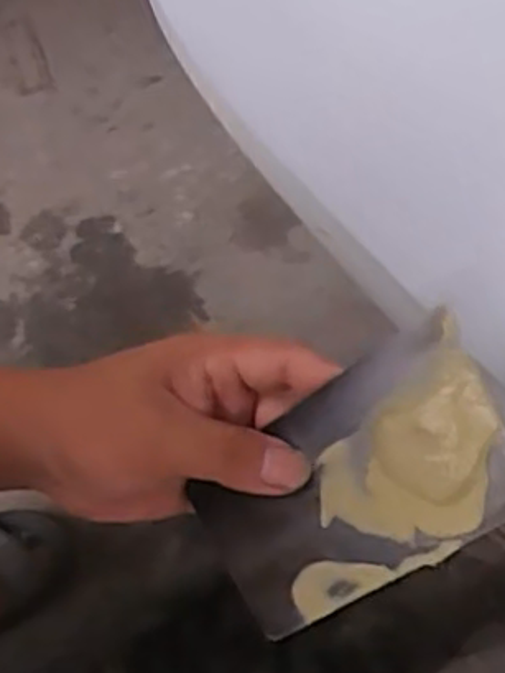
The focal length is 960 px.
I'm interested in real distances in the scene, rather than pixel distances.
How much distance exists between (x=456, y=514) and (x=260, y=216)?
79.3 centimetres

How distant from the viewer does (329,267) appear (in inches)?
42.55

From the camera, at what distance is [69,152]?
1132mm

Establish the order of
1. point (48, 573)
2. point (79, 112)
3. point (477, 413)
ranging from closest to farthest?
point (477, 413) < point (48, 573) < point (79, 112)

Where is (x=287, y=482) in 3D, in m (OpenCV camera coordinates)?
(0.013, 0.055, 0.359)

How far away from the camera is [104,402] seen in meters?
0.357

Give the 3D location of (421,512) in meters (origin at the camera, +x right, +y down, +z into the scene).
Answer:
(0.060, 0.063, 0.341)

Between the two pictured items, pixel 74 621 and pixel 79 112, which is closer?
pixel 74 621

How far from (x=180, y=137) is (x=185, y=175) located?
57 mm

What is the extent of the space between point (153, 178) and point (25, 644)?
1.780ft

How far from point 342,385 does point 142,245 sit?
2.514 feet

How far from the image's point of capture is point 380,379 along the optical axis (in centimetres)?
34.7

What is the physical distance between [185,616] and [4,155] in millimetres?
562

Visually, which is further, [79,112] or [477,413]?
[79,112]

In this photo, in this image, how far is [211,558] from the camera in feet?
2.990

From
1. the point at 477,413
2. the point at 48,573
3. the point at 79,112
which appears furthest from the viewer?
the point at 79,112

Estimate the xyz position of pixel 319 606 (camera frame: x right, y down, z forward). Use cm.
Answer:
(2.6, 10.4, 36.9)

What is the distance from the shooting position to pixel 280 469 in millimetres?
359

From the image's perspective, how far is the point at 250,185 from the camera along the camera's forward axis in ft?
3.618

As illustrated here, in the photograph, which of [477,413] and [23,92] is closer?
[477,413]

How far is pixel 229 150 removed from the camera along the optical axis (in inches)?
44.00

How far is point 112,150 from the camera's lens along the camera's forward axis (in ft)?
3.766

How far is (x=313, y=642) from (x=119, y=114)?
656mm
